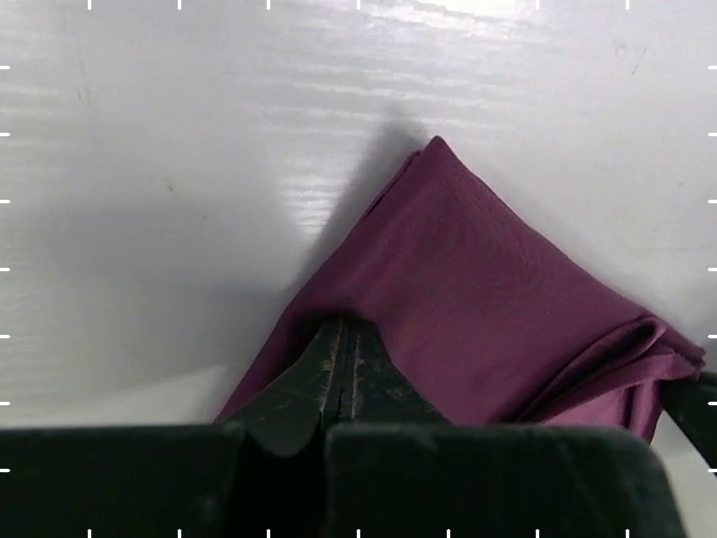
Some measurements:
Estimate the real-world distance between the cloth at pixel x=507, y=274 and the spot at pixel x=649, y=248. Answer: 6.1cm
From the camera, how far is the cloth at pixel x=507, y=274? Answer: 16.6cm
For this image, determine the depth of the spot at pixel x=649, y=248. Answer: 18.6cm
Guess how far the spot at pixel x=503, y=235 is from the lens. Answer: 15.8cm
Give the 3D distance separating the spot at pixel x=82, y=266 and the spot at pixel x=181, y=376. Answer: 3.9cm
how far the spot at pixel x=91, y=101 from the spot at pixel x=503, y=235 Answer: 11.0cm
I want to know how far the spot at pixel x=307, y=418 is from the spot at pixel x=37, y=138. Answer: 7.9cm
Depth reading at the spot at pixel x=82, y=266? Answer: 12.2cm
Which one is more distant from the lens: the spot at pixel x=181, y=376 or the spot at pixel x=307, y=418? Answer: the spot at pixel x=181, y=376
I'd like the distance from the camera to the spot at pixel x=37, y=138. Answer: 10.8cm
